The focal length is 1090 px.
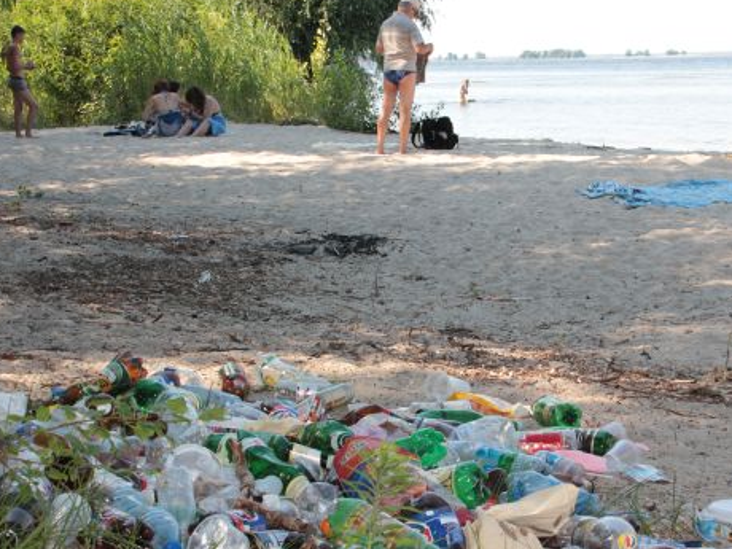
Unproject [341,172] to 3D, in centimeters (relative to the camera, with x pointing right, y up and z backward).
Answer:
(-27, 112, -1200)

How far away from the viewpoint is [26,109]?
1937cm

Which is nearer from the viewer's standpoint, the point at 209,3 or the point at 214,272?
the point at 214,272

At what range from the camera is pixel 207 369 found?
5113 mm

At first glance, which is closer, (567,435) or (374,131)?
(567,435)

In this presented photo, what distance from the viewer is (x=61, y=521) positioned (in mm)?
2708

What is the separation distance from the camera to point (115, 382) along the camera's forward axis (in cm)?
430

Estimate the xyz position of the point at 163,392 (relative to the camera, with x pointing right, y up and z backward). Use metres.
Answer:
(-0.78, -0.45, -4.14)

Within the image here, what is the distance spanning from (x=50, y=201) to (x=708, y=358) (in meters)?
6.40

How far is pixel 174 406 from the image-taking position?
112 inches

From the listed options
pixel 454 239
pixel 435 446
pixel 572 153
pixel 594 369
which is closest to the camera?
pixel 435 446

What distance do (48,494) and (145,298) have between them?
3.86m

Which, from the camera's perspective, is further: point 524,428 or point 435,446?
point 524,428

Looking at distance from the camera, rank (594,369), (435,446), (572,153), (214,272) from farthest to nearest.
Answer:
(572,153), (214,272), (594,369), (435,446)

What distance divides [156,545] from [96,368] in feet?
7.30

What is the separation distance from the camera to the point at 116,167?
486 inches

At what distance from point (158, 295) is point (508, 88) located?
5385 cm

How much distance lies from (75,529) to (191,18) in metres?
18.2

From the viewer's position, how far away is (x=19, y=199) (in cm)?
1001

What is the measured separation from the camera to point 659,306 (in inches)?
289

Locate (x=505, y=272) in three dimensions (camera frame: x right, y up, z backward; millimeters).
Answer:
(1049, 12, -8210)

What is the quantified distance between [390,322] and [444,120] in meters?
7.99

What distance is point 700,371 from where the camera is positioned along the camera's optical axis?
19.7 ft
